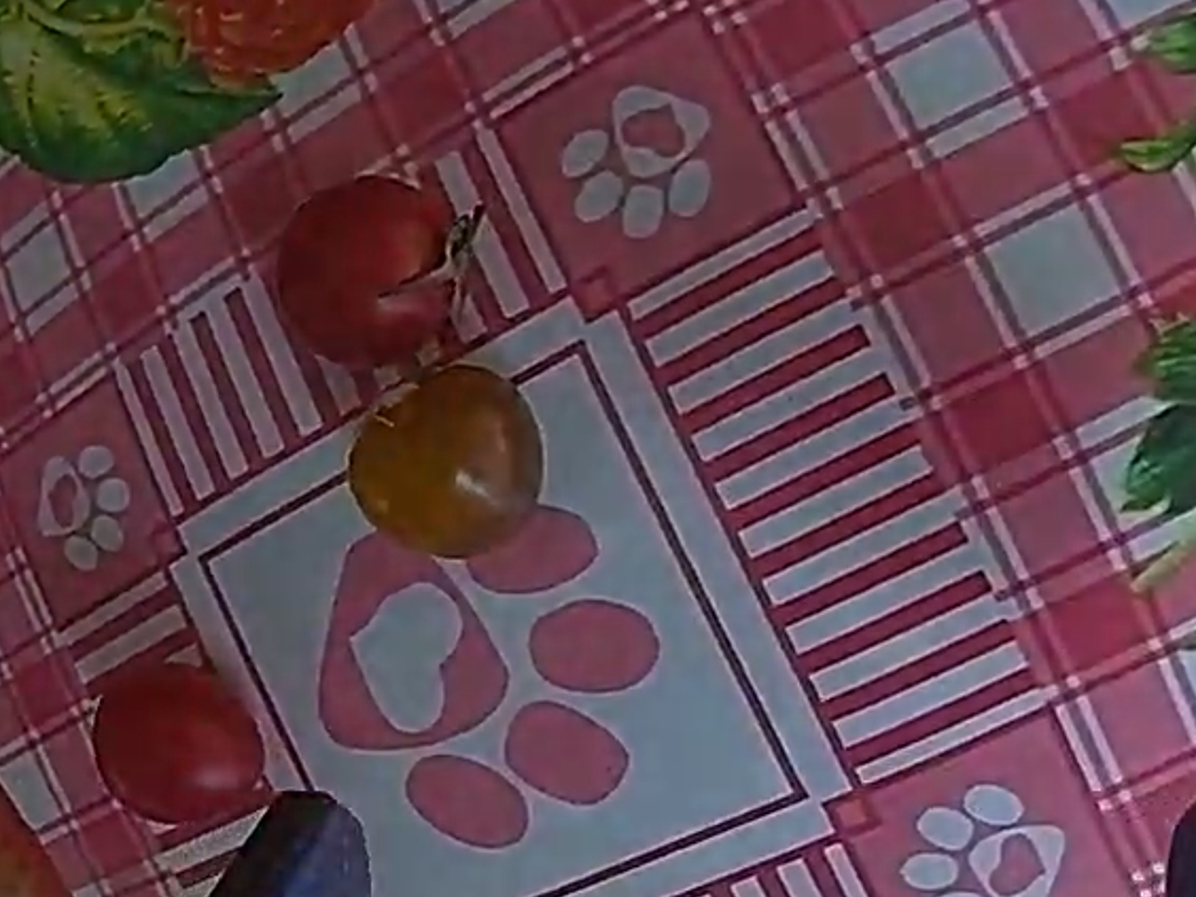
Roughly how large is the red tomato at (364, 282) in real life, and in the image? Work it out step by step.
True size ≈ 2.3 cm
Opposite edges: (348, 365), (385, 176)
Size in the image = √((385 - 348)² + (365 - 176)²) = 193 px
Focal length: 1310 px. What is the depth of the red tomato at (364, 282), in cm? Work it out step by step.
Distance from the camera = focal length × true size / size in the image = 1310 × 2.3 / 193 = 15.6 cm
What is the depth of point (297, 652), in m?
0.17
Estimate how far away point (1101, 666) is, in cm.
14.8
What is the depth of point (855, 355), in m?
0.15
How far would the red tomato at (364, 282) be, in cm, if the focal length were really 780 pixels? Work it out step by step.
Distance from the camera = focal length × true size / size in the image = 780 × 2.3 / 193 = 9.3 cm
